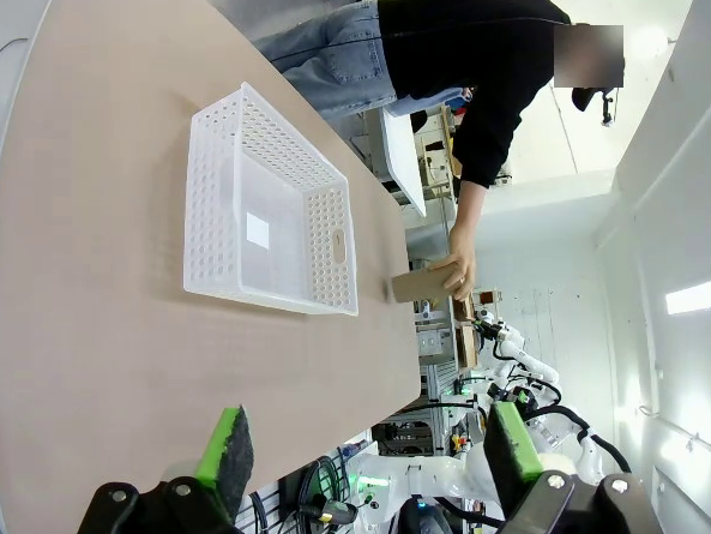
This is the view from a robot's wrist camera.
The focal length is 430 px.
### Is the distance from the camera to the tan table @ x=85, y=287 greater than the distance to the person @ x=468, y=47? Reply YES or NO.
NO

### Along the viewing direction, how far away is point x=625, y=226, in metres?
about 3.737 metres

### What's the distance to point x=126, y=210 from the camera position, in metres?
about 0.329 metres

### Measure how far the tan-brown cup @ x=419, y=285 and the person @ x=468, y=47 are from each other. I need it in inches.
about 22.3 inches

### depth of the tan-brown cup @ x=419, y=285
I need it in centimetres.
about 96.5 centimetres

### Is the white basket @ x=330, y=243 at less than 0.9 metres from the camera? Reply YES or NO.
YES

